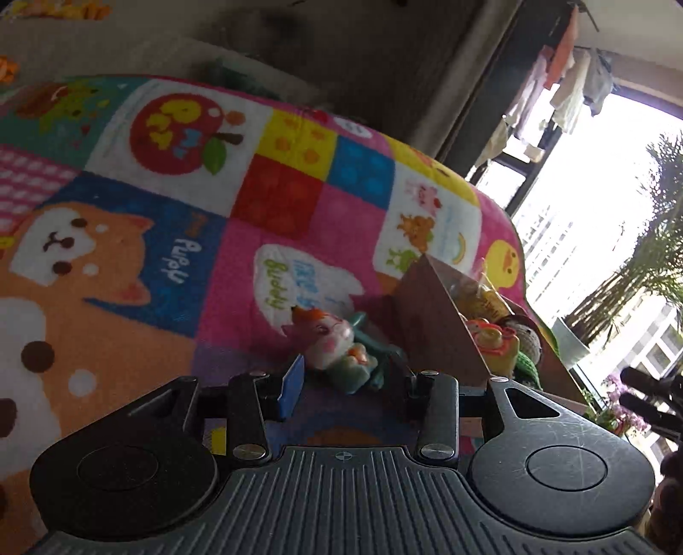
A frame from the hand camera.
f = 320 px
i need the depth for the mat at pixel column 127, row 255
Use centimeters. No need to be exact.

About 21 cm.

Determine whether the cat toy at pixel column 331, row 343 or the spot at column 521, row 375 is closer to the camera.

I'd say the cat toy at pixel column 331, row 343.

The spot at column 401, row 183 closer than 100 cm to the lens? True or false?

true

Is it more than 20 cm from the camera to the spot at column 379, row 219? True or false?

true

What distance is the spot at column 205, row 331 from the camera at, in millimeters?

202 mm.

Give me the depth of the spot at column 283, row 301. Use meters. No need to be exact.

That's 0.28 m.

